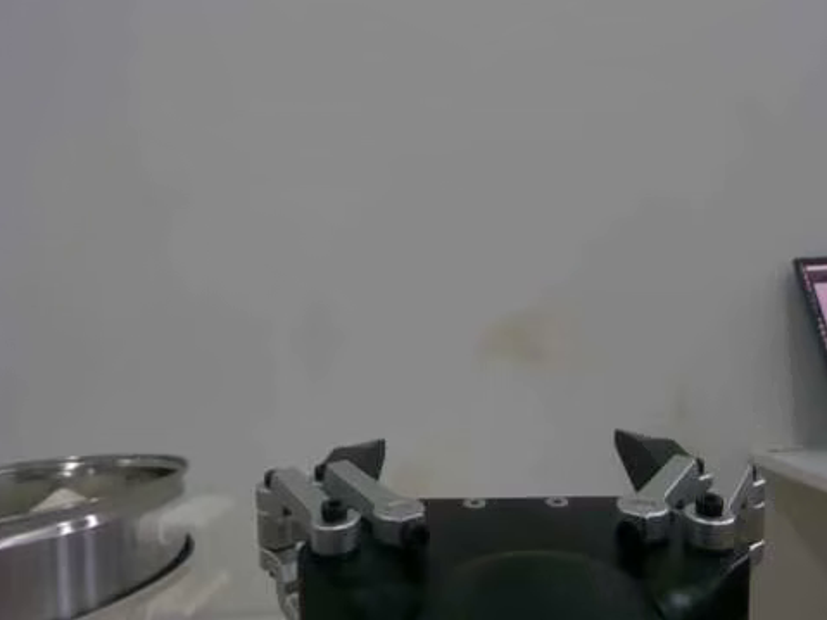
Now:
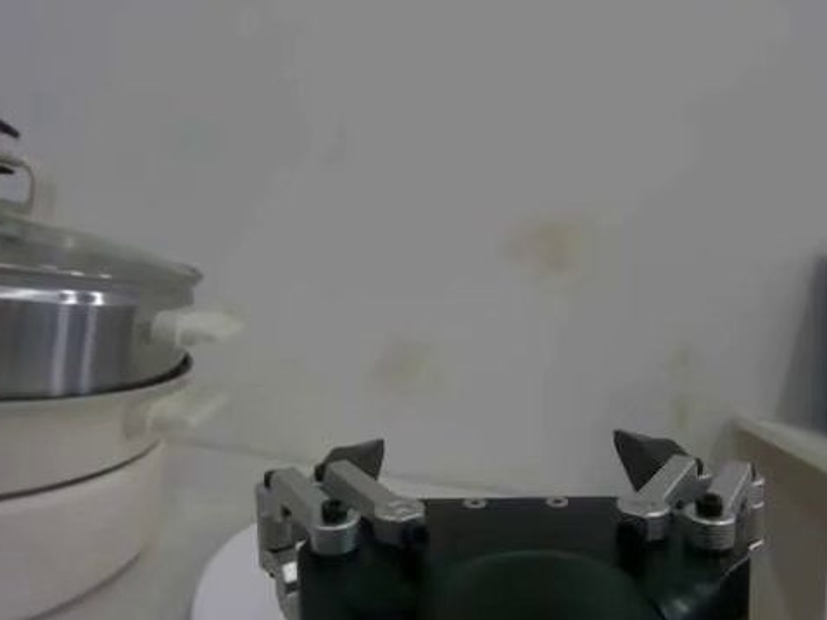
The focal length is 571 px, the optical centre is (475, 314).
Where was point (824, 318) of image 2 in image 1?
[811, 332]
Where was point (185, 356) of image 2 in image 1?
[186, 541]
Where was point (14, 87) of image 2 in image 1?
[25, 330]
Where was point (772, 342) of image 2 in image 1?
[766, 370]
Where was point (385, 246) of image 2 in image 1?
[367, 379]
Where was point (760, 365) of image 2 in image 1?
[761, 395]
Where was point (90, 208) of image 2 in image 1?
[104, 415]
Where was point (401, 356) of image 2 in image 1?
[407, 478]
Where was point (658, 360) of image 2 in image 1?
[656, 417]
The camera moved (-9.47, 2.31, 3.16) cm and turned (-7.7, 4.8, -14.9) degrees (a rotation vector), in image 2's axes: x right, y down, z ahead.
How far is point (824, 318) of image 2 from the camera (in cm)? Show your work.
In image 1: (811, 332)
Lens distortion: small
With the camera's turn undone = (811, 332) rotated by (7.7, -4.8, 14.9) degrees = (743, 333)
Disparity in x = 743 - 824 = -81 px
Pixels from centre = 743 - 475 = 268 px
Depth = (focal length · move right - pixels from centre · move ahead) / disparity = (571 · (-9.47) - 268 · 3.16) / (-81) = (-5407.37 - 846.88) / (-81) = -6254.25 / (-81) = 77.2 cm
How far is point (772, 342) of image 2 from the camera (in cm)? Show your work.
In image 1: (766, 370)
Lens distortion: small
With the camera's turn undone = (766, 370) rotated by (7.7, -4.8, 14.9) degrees = (692, 357)
Disparity in x = 692 - 772 = -80 px
Pixels from centre = 692 - 475 = 217 px
Depth = (focal length · move right - pixels from centre · move ahead) / disparity = (571 · (-9.47) - 217 · 3.16) / (-80) = (-5407.37 - 685.72) / (-80) = -6093.09 / (-80) = 76.2 cm
